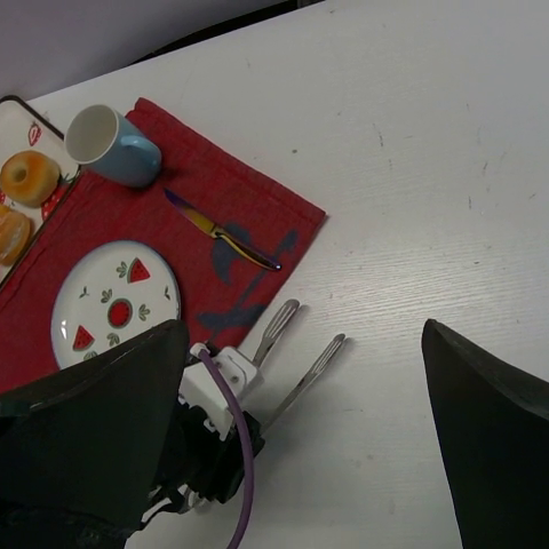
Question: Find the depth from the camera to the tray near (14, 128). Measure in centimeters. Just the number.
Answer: 75.1

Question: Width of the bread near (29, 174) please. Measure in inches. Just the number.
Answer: 3.5

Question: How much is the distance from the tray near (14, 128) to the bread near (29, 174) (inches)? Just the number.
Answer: 6.0

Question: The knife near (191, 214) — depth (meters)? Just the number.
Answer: 0.594

